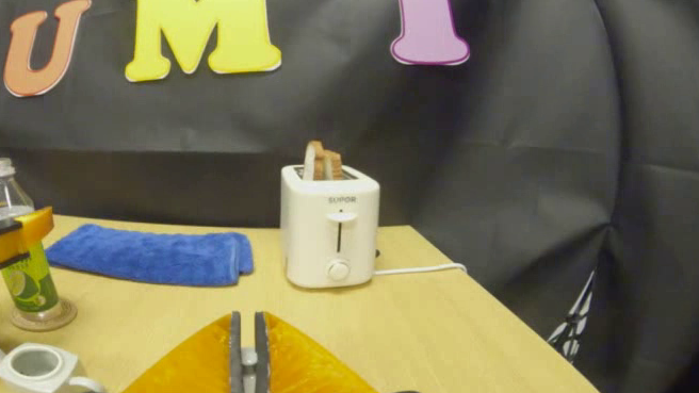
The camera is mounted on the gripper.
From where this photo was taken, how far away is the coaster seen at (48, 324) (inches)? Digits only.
9.7

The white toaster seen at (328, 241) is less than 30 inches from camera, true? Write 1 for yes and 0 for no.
1

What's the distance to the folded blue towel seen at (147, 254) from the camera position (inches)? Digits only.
18.3

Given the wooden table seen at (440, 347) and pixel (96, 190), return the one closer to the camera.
wooden table seen at (440, 347)

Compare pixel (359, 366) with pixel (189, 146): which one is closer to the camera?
pixel (359, 366)

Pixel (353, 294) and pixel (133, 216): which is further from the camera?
pixel (133, 216)

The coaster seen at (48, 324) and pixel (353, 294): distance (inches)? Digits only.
14.8

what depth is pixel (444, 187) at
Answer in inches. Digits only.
25.4

